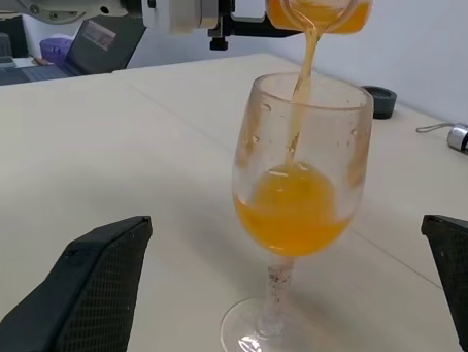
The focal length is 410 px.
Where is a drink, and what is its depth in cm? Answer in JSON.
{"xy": [289, 216], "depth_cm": 20.0}
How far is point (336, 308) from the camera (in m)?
0.302
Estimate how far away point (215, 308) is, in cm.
29.3
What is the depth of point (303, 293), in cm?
31.2
